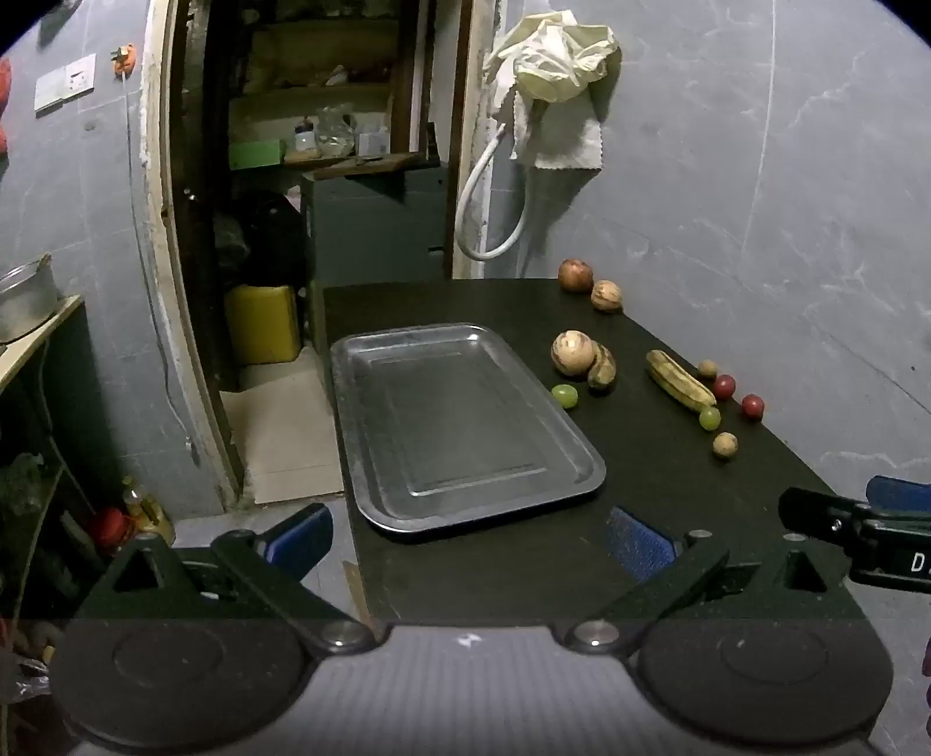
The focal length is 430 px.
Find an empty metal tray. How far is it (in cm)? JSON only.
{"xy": [466, 425], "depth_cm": 40.7}
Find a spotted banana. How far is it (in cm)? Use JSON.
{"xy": [601, 367], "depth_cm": 46.2}
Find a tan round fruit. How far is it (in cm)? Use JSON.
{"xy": [572, 353], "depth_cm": 46.5}
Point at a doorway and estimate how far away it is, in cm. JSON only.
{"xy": [326, 175], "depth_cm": 109.4}
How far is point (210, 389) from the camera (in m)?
1.02
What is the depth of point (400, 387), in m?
0.45
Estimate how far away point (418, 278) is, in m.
1.37
